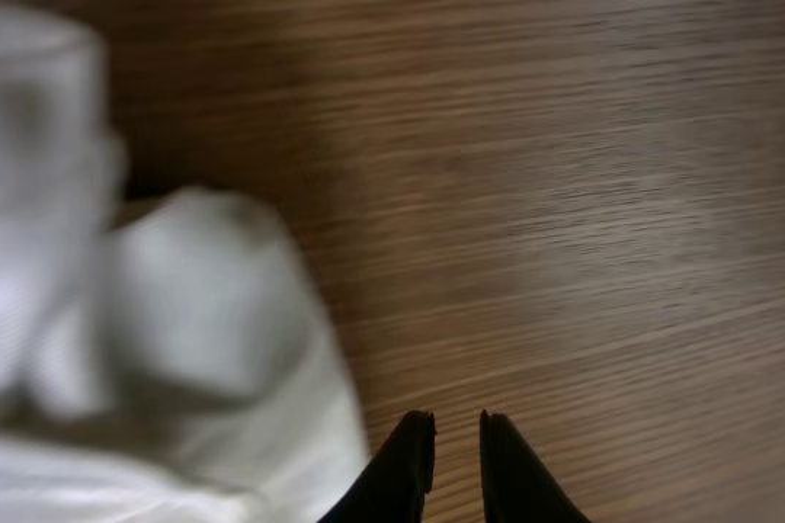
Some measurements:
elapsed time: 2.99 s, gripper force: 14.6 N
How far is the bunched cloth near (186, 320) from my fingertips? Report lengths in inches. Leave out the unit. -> 2.9
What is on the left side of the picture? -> It is a crumpled white cloth.
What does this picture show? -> A crumpled white cloth lies on a brown wood-grain surface, with the dark tips of a gripper showing at the bottom edge.
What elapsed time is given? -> 2.99 s
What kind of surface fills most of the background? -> Brown wood-grain surface
